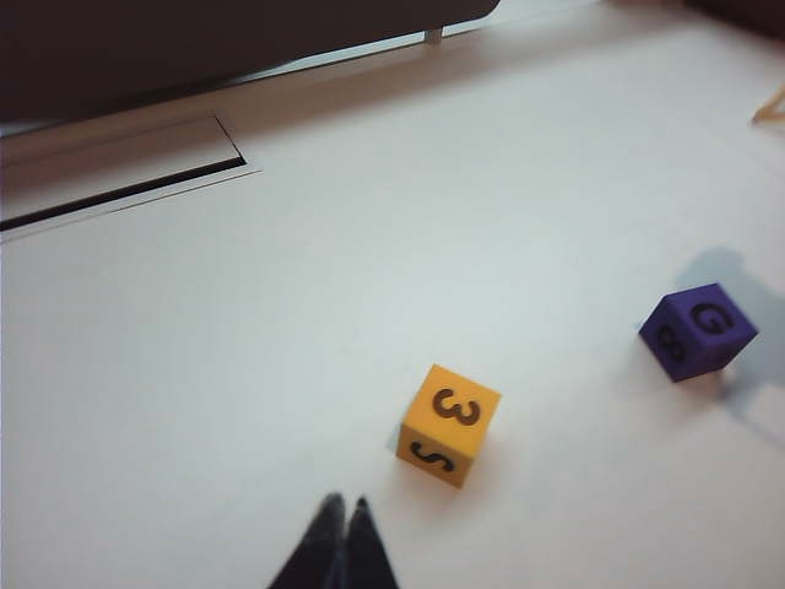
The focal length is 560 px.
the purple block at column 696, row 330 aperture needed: 2.8 in
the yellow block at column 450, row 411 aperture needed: 1.9 in
